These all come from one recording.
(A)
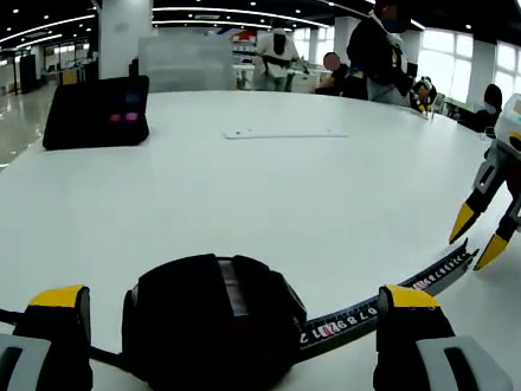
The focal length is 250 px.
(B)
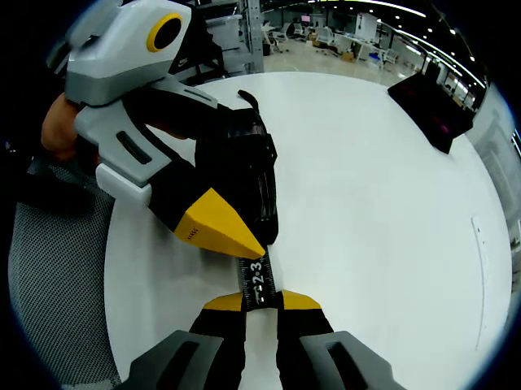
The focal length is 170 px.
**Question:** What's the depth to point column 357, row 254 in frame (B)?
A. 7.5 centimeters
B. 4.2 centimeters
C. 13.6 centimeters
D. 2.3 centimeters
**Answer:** C. 13.6 centimeters

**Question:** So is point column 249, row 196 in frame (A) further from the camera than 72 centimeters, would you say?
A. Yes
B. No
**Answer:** B. No

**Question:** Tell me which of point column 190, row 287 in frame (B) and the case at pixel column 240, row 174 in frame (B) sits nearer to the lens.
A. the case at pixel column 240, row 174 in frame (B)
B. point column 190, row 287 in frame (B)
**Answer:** A. the case at pixel column 240, row 174 in frame (B)

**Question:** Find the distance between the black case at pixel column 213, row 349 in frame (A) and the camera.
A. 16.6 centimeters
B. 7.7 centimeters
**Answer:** B. 7.7 centimeters

